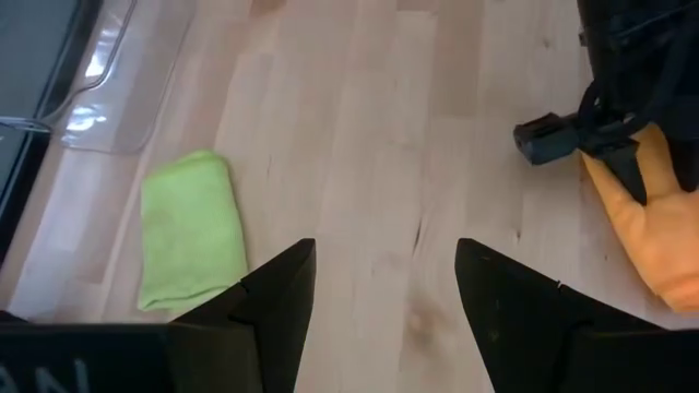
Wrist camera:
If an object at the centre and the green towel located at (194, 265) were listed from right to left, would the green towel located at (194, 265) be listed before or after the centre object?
after
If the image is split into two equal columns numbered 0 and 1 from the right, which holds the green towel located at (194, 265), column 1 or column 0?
column 1
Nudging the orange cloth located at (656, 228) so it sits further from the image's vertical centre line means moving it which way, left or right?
right
